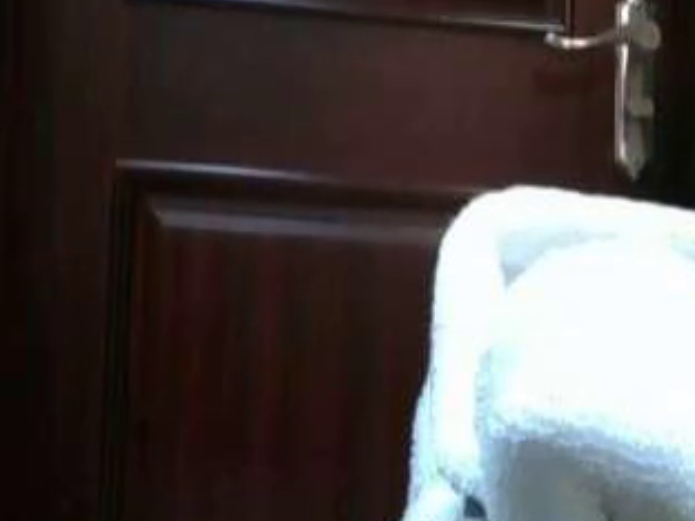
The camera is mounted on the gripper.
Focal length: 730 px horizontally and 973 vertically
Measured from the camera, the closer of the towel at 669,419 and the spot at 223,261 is the towel at 669,419.
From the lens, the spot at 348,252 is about 29.5 in away.
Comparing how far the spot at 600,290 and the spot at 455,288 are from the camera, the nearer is the spot at 600,290.
